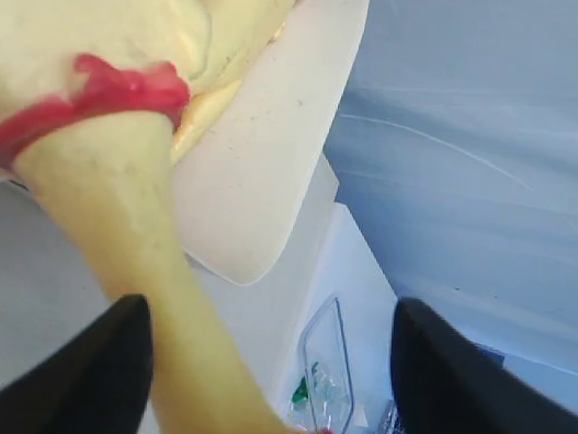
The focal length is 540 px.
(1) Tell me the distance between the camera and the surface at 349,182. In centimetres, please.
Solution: 109.3
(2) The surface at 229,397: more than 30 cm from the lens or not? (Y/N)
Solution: N.
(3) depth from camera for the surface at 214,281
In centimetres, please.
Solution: 58.4
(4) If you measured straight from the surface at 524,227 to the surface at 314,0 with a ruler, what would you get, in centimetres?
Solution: 75.6
